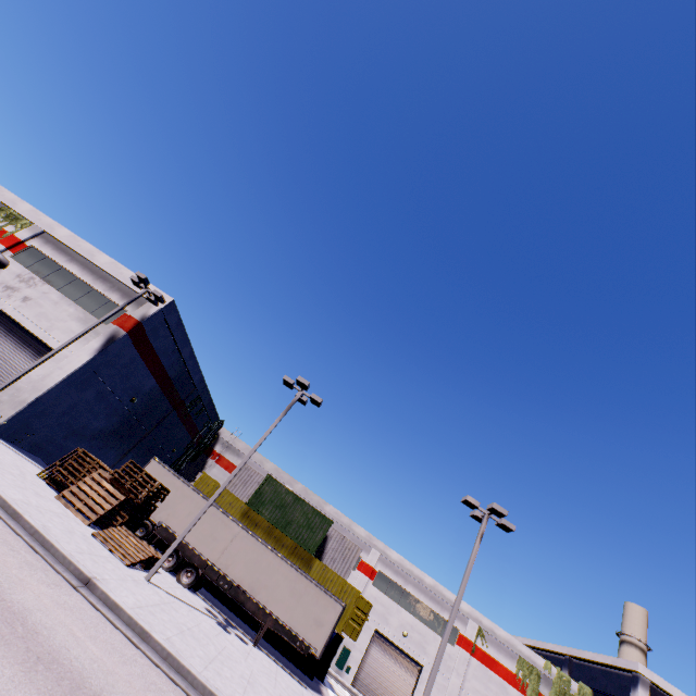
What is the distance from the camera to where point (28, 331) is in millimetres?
19859

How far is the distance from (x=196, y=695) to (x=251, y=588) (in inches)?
529

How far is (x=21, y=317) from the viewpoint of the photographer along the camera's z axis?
800 inches

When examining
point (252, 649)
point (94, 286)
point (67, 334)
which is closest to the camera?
point (252, 649)

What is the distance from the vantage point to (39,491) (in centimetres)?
1350

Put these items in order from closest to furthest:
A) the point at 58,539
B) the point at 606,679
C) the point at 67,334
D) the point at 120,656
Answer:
the point at 120,656 → the point at 58,539 → the point at 67,334 → the point at 606,679

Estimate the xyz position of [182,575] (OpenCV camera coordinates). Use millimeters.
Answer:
(-8116, 11150, 17031)

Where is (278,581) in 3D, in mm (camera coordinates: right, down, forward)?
(-4077, 13773, 20547)

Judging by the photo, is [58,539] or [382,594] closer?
[58,539]

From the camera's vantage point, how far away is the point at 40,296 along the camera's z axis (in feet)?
69.9

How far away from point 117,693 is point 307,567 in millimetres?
21118

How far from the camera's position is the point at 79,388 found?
20000 millimetres

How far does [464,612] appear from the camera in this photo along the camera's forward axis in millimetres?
33812

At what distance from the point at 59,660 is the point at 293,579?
56.1 feet

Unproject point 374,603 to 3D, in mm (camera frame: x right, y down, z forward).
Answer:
(2553, 24435, 33344)

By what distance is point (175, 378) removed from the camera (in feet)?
90.7

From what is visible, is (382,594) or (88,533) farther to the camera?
(382,594)

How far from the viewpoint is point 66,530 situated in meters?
11.5

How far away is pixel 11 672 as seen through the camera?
4.95 m

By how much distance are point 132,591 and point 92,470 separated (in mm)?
7524

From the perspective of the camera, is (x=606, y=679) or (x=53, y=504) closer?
(x=53, y=504)

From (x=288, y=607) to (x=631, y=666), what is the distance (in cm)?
3750

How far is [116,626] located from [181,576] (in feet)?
32.2
